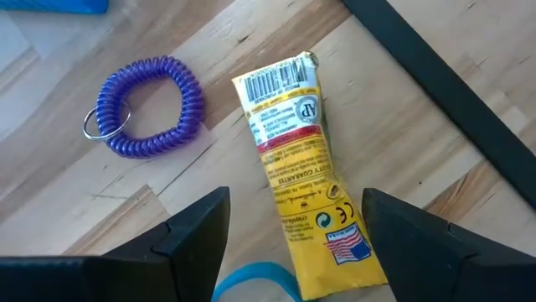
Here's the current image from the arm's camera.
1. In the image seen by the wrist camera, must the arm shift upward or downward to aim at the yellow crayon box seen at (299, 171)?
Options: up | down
up
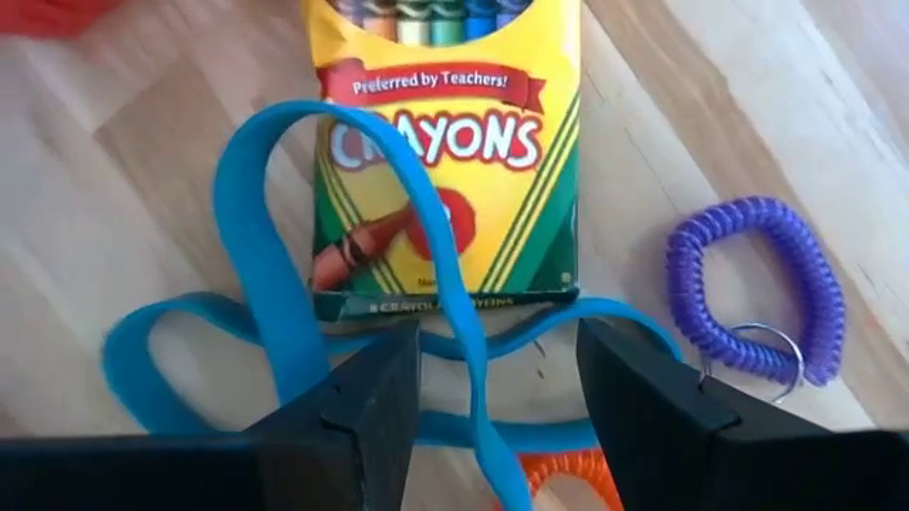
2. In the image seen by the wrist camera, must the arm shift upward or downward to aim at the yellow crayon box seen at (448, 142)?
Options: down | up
up
